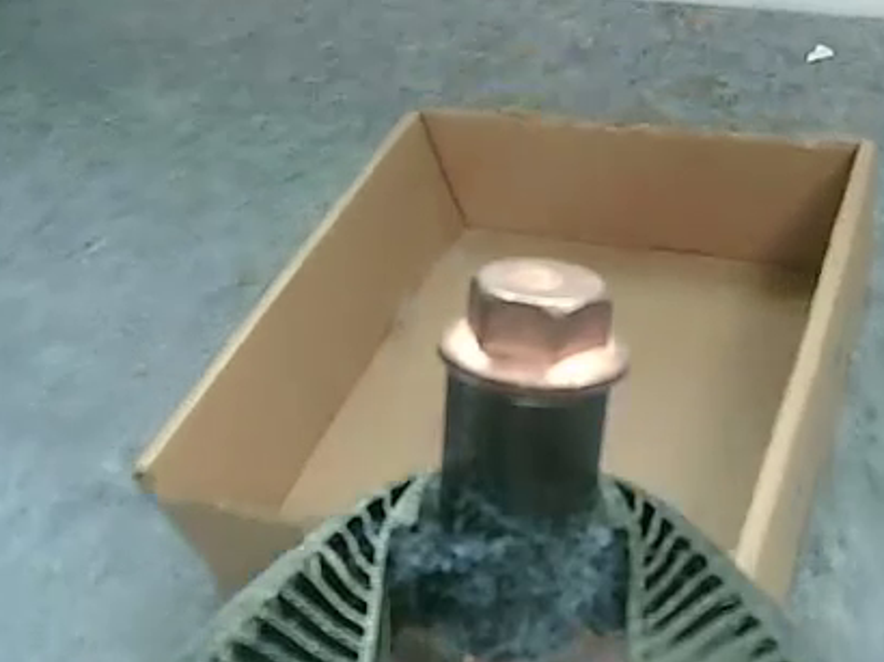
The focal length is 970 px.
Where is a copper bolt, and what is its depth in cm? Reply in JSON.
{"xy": [533, 331], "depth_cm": 10.0}
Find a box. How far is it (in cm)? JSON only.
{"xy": [725, 238], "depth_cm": 31.9}
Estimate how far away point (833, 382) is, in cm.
25.5
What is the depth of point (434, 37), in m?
0.470
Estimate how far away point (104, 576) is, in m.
0.283
